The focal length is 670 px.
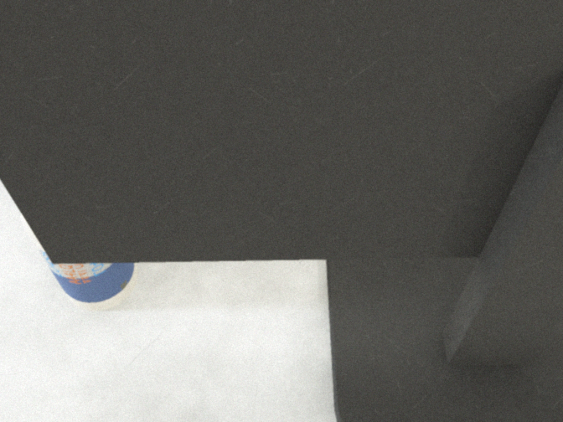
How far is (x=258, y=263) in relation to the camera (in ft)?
1.789

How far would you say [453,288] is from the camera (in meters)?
0.520

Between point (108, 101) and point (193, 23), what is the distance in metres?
0.059

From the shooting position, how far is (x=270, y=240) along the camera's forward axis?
1.272 ft

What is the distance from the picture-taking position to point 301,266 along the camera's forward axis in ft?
1.782

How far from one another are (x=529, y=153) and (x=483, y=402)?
223mm

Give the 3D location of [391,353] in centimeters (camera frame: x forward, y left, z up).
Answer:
(49.2, -8.0, -10.4)

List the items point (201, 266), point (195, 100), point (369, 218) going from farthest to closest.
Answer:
point (201, 266), point (369, 218), point (195, 100)

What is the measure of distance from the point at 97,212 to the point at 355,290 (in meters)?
0.231

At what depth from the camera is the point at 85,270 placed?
18.47 inches

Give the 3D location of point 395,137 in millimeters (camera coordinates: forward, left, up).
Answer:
(311, -52, 34)

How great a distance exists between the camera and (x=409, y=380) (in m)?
0.481

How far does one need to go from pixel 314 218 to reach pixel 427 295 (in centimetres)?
18.6

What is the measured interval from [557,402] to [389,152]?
0.858 ft

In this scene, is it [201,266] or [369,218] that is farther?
[201,266]

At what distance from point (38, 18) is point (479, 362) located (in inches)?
14.72

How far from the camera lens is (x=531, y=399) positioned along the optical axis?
473 mm

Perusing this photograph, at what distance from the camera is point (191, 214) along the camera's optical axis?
14.31 inches

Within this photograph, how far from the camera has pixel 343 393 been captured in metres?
0.476

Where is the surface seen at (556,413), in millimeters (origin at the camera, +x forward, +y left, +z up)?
(468, -189, -139)

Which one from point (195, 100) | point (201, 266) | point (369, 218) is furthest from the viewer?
point (201, 266)
